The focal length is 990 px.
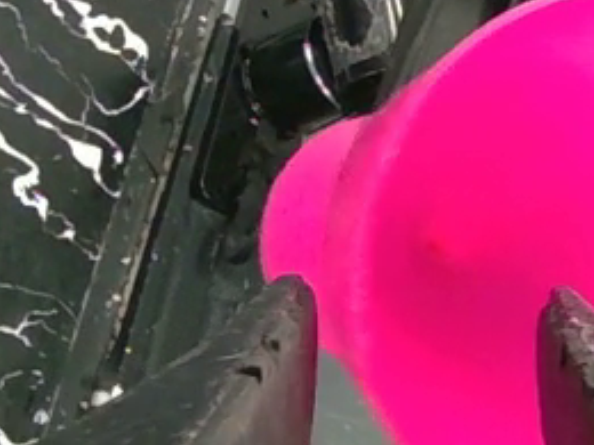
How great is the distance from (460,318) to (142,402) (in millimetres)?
72

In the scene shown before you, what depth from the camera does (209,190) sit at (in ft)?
1.904

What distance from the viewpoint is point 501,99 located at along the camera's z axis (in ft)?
0.497

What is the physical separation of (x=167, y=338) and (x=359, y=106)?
164mm

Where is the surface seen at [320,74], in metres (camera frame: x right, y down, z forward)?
(0.016, -0.089, 0.587)

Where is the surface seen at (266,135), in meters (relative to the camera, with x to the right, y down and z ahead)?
(-0.017, -0.054, 0.621)

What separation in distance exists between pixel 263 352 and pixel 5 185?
0.405m

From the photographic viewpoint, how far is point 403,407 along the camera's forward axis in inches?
5.72

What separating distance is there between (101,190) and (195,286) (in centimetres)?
7.7

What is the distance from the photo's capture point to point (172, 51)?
0.594 m

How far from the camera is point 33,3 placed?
0.528 metres

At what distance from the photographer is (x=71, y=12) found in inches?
21.48

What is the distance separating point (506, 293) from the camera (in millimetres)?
158

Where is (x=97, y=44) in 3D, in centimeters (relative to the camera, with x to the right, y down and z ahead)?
(-10.6, -9.8, 55.3)

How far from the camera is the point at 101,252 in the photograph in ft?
1.709

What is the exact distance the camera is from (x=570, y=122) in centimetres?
15.4

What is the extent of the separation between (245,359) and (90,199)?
1.411 ft
